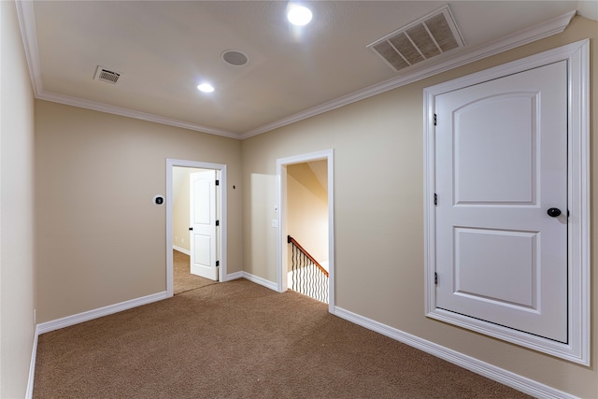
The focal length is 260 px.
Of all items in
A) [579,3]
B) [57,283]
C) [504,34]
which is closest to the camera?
[579,3]

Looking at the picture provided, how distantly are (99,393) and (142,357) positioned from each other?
1.42 feet

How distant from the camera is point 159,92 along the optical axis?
9.20 feet

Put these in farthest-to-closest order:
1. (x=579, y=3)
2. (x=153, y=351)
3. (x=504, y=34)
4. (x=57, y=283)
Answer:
(x=57, y=283) > (x=153, y=351) > (x=504, y=34) > (x=579, y=3)

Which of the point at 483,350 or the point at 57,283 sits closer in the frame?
the point at 483,350

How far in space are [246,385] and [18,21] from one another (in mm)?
2886

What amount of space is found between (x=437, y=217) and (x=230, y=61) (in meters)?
2.26

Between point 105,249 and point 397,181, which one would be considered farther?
point 105,249

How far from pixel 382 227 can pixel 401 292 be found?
25.9 inches

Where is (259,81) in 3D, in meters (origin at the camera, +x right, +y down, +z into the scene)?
(-0.40, -1.18, 2.59)

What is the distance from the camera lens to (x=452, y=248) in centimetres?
223

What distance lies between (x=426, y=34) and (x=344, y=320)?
9.40ft

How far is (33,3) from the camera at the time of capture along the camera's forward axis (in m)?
1.56

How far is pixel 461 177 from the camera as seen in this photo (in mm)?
2174

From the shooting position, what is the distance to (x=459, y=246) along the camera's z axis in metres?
2.20

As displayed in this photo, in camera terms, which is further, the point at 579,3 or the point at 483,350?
the point at 483,350

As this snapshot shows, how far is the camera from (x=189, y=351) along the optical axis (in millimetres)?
2424

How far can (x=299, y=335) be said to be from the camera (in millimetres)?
2693

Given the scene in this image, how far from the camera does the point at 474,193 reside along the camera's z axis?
2.11 metres

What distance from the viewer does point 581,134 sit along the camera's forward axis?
1.67 m

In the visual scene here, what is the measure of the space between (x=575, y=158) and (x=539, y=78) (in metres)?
0.61

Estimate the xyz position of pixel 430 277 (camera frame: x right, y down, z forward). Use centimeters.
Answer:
(119, 71, 234)

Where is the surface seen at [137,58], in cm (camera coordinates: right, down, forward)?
(-134, -117, 215)
